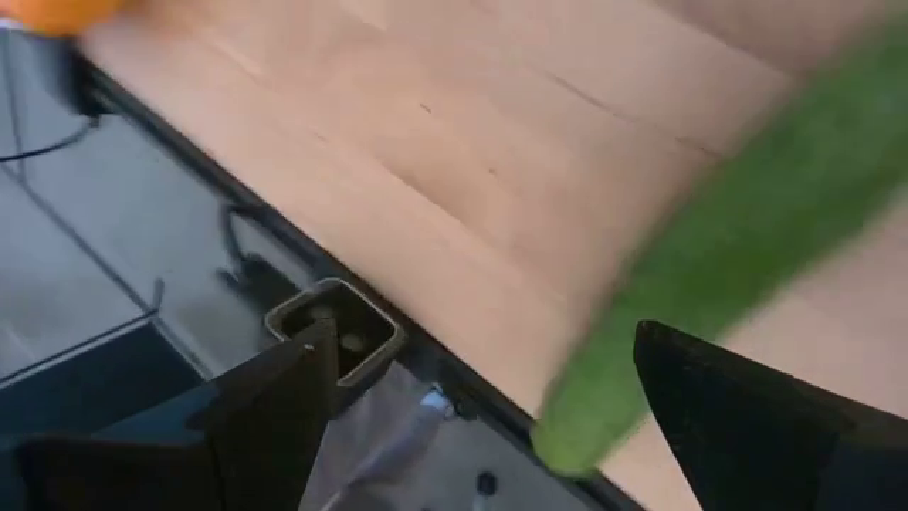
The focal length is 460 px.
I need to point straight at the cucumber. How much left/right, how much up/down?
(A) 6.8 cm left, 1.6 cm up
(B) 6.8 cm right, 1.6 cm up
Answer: (B) 6.8 cm right, 1.6 cm up
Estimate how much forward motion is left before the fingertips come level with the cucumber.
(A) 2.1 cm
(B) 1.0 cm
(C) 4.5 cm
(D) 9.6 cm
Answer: (A) 2.1 cm
